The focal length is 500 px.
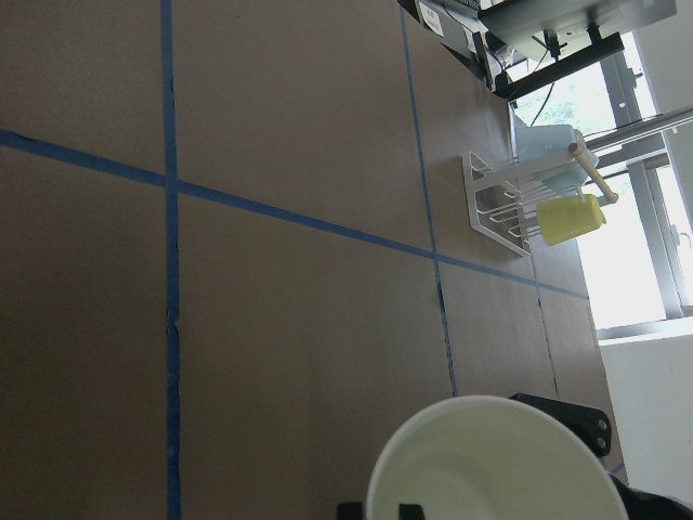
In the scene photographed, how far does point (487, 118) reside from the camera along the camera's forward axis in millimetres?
981

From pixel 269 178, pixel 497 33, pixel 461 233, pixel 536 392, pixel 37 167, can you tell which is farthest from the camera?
pixel 497 33

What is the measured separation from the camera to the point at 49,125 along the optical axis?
0.309 metres

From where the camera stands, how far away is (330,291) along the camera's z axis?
1.591ft

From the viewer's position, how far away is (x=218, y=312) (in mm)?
376

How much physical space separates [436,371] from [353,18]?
1.498 ft

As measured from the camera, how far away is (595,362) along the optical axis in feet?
3.897

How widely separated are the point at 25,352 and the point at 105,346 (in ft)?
0.144

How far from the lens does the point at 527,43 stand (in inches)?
44.49

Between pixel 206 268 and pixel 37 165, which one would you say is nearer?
pixel 37 165

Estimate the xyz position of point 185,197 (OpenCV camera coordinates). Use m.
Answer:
(-0.121, -0.049, 0.377)

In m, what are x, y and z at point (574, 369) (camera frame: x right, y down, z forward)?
(0.474, 0.223, 1.050)

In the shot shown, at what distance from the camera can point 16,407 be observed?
26.2cm

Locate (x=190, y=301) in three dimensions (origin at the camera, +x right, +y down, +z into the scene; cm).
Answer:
(-11.2, 2.8, 35.9)

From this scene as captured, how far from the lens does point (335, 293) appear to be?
1.609 ft

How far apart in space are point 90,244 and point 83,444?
118 mm

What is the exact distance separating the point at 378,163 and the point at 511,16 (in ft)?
1.937

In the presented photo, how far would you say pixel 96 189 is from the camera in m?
0.324

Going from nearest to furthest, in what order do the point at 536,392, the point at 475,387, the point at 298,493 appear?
the point at 298,493 < the point at 475,387 < the point at 536,392

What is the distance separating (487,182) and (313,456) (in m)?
0.533

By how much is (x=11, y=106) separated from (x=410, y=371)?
43.7 cm

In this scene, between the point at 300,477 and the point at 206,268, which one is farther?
the point at 300,477

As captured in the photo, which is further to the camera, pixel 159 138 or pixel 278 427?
pixel 278 427
